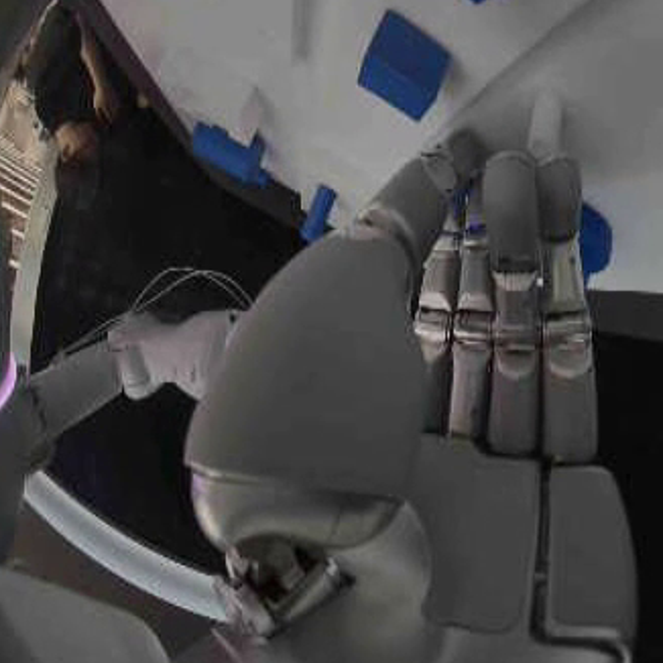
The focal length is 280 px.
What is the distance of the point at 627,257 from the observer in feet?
0.285

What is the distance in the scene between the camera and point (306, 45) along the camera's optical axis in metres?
0.088

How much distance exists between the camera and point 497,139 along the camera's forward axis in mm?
80

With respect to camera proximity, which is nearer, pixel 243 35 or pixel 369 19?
pixel 369 19

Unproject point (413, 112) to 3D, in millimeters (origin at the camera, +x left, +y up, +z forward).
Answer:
(-21, 48, 63)

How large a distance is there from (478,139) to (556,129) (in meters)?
0.040

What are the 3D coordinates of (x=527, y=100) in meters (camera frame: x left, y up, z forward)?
(-0.059, 0.057, 0.057)

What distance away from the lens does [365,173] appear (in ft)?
0.541

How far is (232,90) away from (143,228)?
970 mm

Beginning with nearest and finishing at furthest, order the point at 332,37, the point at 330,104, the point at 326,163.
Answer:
the point at 332,37
the point at 330,104
the point at 326,163

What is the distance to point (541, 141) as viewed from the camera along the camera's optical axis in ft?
0.172

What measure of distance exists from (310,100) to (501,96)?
0.320 feet

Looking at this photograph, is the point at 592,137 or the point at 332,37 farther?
the point at 332,37

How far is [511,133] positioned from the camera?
7.3 cm

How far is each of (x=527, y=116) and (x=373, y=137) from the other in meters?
0.078

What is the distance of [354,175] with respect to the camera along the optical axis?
173 mm

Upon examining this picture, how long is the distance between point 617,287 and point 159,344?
55.5 centimetres

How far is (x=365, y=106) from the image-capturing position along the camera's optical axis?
0.340 ft

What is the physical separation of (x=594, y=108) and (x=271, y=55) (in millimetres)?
131

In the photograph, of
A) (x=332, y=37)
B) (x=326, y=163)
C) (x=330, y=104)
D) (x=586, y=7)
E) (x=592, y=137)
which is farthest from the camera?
(x=326, y=163)

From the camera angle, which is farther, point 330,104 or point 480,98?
point 330,104

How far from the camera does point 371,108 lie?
0.103 m

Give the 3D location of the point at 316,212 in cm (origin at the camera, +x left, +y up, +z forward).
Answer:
(1.3, 7.1, 20.0)
